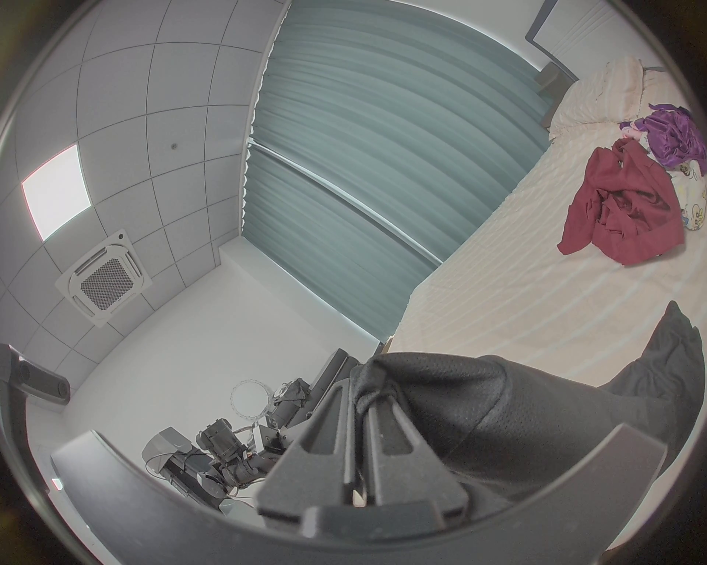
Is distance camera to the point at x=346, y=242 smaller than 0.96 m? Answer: no
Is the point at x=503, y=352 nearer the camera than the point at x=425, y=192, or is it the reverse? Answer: the point at x=503, y=352
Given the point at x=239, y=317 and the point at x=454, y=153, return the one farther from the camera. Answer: the point at x=239, y=317
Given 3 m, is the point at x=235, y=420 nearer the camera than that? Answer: yes
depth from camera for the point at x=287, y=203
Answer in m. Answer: 2.12 m
